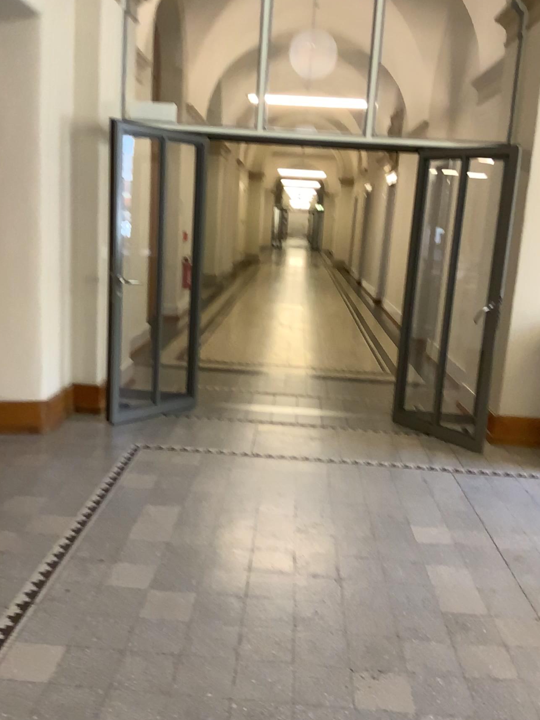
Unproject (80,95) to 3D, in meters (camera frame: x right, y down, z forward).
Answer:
(-1.33, -1.86, 4.67)

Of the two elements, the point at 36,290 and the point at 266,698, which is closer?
the point at 266,698

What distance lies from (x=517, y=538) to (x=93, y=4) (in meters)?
4.39

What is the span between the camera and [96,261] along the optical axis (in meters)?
4.93

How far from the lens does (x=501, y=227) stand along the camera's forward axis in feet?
15.6

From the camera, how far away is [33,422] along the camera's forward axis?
460 cm

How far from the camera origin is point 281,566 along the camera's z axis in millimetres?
3047

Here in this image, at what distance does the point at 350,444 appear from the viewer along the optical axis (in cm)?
474

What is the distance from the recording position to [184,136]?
4.84 m

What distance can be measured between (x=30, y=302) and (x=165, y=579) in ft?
7.50

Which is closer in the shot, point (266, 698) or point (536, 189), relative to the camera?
point (266, 698)

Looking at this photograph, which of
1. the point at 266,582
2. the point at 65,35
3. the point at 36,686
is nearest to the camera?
the point at 36,686

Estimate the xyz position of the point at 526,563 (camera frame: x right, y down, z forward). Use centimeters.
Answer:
(121, 96, 319)

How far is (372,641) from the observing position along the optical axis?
8.39 ft

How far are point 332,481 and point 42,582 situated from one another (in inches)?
71.4

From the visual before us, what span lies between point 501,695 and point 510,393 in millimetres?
3001

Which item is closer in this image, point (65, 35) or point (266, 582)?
point (266, 582)

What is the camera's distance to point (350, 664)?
2423 millimetres

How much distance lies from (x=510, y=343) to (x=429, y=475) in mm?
1295

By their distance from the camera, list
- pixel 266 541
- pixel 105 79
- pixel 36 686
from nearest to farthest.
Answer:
pixel 36 686
pixel 266 541
pixel 105 79

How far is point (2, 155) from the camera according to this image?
4.21 m

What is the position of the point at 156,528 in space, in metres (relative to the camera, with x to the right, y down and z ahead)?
(-0.56, 0.82, 3.32)

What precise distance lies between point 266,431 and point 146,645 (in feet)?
8.27
